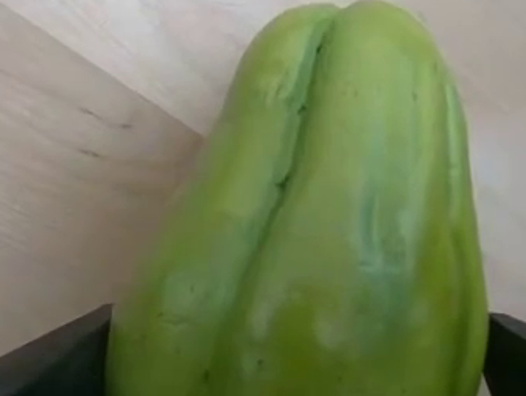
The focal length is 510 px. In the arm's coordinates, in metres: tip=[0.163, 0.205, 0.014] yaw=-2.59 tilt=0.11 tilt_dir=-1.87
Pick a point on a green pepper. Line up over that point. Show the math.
Green pepper: pixel (298, 254)
Going straight down, the gripper lands at: (314, 326)
Error right in the image ≈ -0.008 m
Error up in the image ≈ 0.024 m
Image right, in the arm's axes = (cos(yaw), sin(yaw)) = (cos(-2.59), sin(-2.59)) = (-0.852, -0.524)
Image up, in the arm's axes = (-sin(yaw), cos(yaw)) = (0.524, -0.852)
Move = error right × image right + error up × image up = -0.008 × (-0.852, -0.524) + 0.024 × (0.524, -0.852) = (0.019, -0.016) m
Goal = tip + move = (0.163, 0.205) + (0.019, -0.016) = (0.182, 0.189) m
Distance to move = √(0.019² + (-0.016)²) = 0.025 m
Lined up already (within 0.02 m)? 0.025 ≥ 0.02, so no
